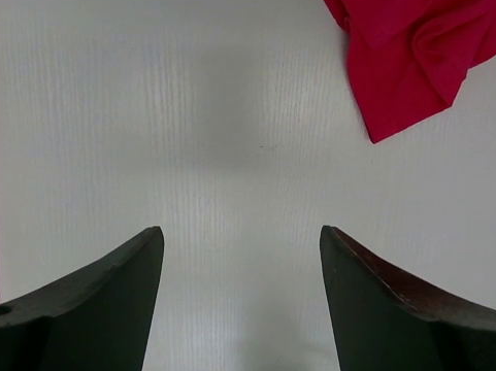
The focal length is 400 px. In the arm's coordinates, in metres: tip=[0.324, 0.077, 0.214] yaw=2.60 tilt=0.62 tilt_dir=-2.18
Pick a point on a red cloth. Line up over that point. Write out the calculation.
Red cloth: pixel (429, 6)
Going straight down, the gripper lands at: (231, 145)
Offset right in the picture ≈ 0.145 m
Offset up in the picture ≈ 0.107 m
Picture right, in the arm's axes = (cos(yaw), sin(yaw)) = (cos(2.60), sin(2.60)) = (-0.857, 0.516)
Picture up, in the arm's axes = (-sin(yaw), cos(yaw)) = (-0.516, -0.857)
Move = offset right × picture right + offset up × picture up = 0.145 × (-0.857, 0.516) + 0.107 × (-0.516, -0.857) = (-0.179, -0.017) m
Target = tip + move = (0.324, 0.077) + (-0.179, -0.017) = (0.145, 0.060) m
Length of the move = √((-0.179)² + (-0.017)²) = 0.180 m
Lined up to begin with (within 0.02 m)? 0.180 ≥ 0.02, so no
